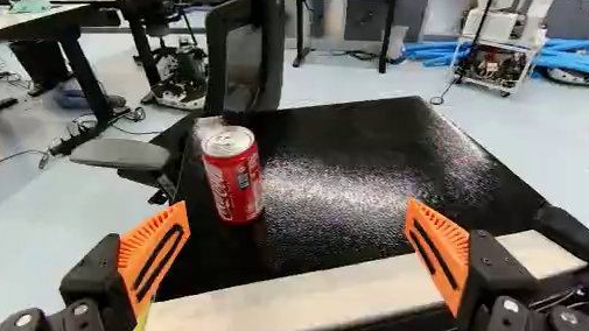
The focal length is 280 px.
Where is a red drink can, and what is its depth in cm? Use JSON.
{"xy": [231, 173], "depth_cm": 28.3}
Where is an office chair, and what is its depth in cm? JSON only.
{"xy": [244, 44], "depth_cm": 65.7}
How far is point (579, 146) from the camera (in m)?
1.787
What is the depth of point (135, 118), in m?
2.139
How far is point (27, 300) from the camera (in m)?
1.059
